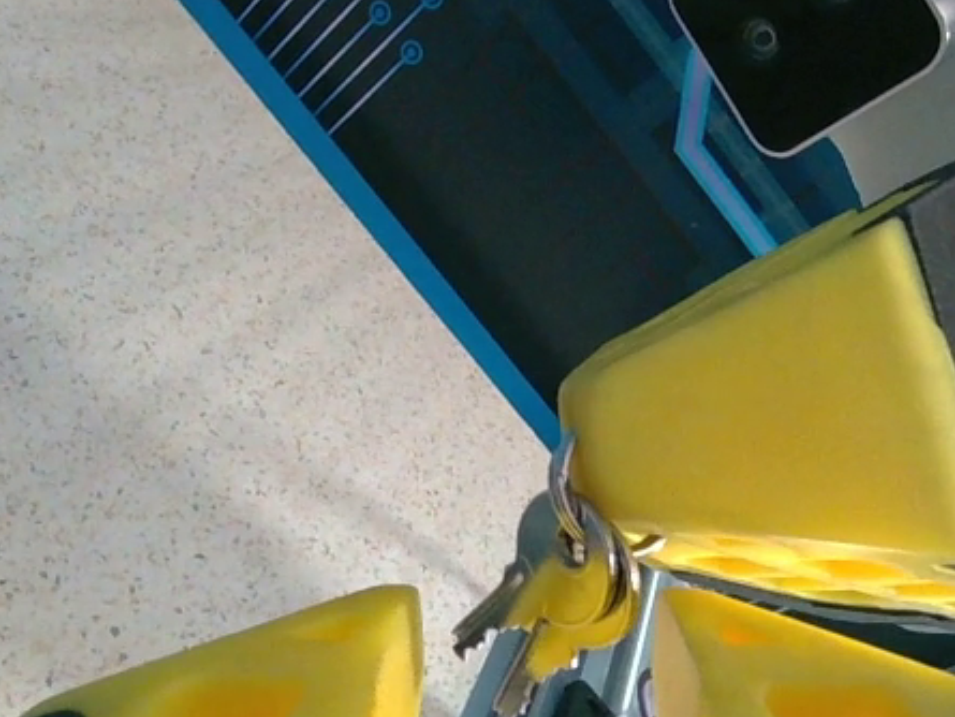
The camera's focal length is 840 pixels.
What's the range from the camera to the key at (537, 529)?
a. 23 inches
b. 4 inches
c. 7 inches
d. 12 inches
b.
